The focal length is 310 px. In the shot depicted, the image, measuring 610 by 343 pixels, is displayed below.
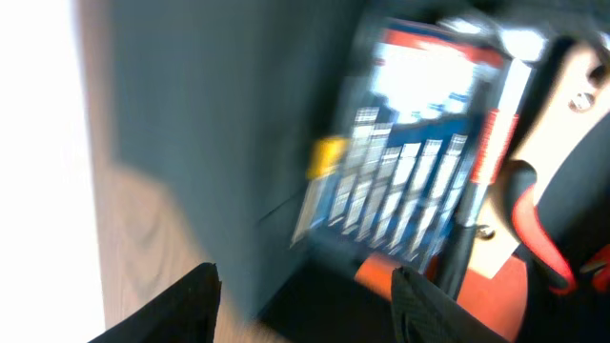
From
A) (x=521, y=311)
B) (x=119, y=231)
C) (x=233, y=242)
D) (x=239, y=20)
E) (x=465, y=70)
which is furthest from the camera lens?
(x=119, y=231)

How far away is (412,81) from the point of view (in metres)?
0.17

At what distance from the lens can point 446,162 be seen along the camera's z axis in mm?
169

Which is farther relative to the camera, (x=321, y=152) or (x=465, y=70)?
(x=321, y=152)

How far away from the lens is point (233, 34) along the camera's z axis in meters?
0.22

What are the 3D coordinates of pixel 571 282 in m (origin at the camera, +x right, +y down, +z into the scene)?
(0.139, 0.058, 0.161)

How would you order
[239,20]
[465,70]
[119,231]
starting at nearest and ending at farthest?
1. [465,70]
2. [239,20]
3. [119,231]

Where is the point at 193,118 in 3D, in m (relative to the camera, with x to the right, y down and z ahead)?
(-0.096, -0.045, 0.262)

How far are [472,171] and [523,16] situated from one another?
72mm

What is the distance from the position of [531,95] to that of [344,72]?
0.323 feet

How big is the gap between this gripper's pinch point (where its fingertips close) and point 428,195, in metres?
0.11

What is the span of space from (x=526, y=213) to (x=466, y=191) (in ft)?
0.09

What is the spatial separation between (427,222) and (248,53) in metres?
0.17

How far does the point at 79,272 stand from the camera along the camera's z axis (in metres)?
0.42

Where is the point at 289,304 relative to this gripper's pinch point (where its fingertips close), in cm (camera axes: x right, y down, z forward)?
(-1.1, 5.3, 10.6)

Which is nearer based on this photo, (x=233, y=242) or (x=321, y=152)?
(x=321, y=152)

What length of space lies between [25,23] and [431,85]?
0.35 meters

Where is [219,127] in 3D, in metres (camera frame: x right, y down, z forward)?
(-0.072, -0.037, 0.253)

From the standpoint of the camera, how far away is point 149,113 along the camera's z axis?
0.29m

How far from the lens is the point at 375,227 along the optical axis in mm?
195

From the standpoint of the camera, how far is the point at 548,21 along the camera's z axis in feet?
0.42

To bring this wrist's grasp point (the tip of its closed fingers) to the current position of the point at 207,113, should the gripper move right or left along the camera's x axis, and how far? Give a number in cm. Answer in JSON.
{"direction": "left", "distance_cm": 8.1}

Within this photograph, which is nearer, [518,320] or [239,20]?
[518,320]

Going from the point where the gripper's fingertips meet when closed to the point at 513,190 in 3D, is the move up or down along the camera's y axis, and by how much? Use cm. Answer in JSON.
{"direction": "up", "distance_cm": 2.5}

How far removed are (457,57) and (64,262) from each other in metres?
0.49

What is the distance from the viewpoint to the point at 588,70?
5.23 inches

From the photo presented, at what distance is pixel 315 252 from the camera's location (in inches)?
9.60
